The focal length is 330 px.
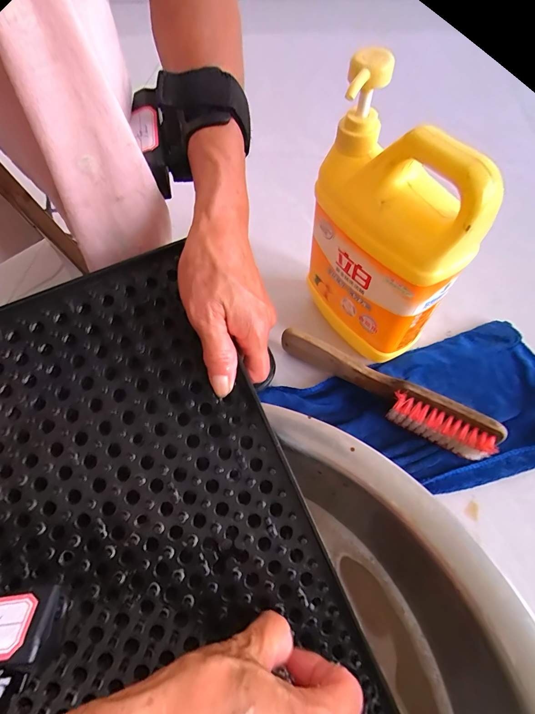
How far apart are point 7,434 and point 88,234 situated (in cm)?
14.5

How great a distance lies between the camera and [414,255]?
237 mm

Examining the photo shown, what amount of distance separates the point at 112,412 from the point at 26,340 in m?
0.074

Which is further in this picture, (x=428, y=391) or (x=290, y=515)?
(x=428, y=391)

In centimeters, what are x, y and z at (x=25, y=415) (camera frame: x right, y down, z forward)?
(-15.7, 3.8, 21.3)

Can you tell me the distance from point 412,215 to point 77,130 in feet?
0.703

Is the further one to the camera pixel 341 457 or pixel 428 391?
pixel 428 391

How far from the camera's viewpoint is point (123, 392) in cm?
22.2

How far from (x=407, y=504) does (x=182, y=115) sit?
29.2 cm

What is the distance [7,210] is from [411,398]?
48.9cm

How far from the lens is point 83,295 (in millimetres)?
228

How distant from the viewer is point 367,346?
358 millimetres

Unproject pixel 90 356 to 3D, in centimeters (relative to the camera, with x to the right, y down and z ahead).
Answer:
(-12.0, 0.0, 22.2)

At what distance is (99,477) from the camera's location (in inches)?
8.35

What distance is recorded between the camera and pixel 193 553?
0.211 m

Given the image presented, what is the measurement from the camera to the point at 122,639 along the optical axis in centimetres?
20.1

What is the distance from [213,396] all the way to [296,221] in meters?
0.402

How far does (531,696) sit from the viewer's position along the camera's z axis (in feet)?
0.567

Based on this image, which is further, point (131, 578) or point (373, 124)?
point (373, 124)

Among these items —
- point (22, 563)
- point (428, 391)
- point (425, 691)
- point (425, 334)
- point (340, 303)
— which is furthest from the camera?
point (425, 334)

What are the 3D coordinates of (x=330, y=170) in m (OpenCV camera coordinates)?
(0.054, -0.158, 0.280)

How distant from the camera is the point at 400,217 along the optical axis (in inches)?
9.31

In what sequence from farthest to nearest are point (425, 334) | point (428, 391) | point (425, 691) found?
point (425, 334) → point (428, 391) → point (425, 691)
